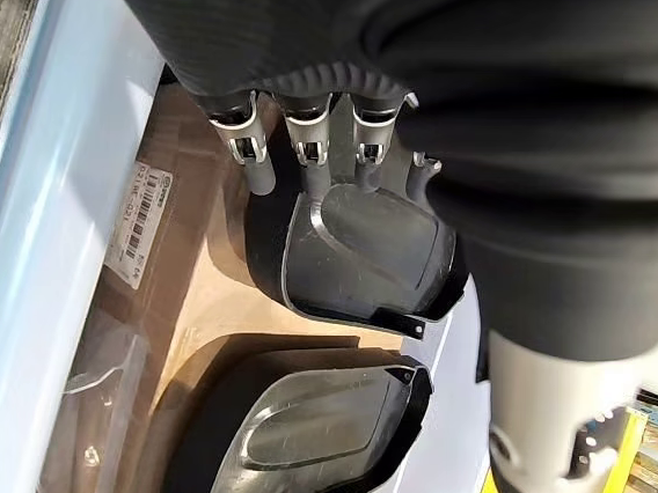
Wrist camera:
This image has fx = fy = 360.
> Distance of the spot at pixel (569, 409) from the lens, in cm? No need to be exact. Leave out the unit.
6
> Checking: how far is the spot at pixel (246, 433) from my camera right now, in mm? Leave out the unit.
222
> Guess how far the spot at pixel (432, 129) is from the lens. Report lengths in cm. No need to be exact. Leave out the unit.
6
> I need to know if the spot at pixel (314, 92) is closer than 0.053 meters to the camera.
No.
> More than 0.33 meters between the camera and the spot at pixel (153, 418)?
No.
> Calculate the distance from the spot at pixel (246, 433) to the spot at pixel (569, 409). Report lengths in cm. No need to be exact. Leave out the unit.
21
